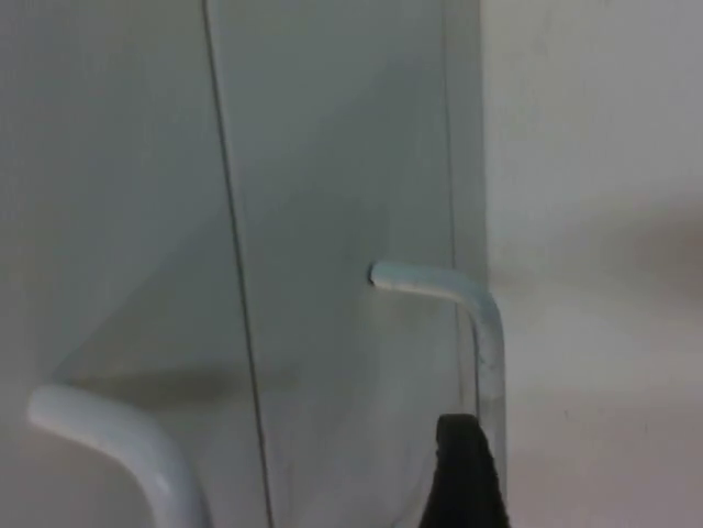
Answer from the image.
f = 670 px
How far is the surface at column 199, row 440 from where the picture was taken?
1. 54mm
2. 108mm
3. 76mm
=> 2
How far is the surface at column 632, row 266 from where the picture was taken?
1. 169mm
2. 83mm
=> 1
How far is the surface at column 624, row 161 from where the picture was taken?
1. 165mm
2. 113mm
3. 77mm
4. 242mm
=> 1
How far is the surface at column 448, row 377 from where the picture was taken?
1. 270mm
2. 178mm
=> 2
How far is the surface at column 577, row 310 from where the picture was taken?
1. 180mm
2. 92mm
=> 1
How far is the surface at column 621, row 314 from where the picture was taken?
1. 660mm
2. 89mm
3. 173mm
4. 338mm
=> 3
